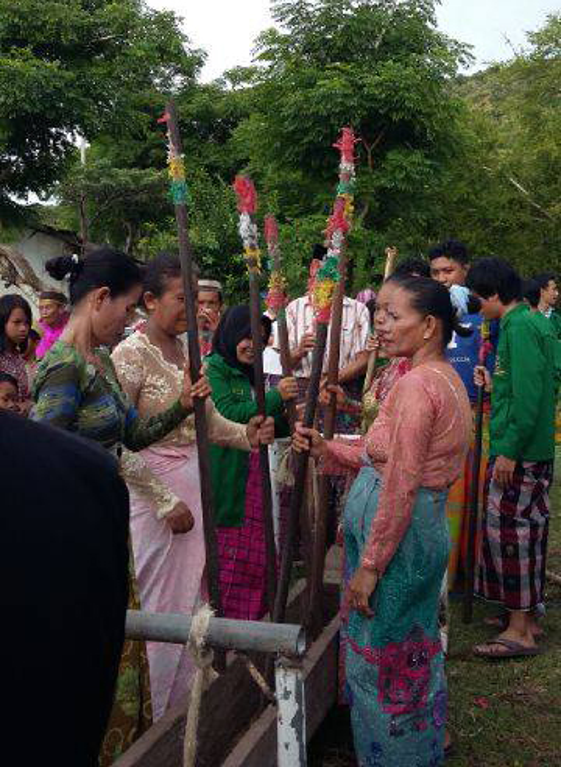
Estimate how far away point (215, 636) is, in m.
1.376
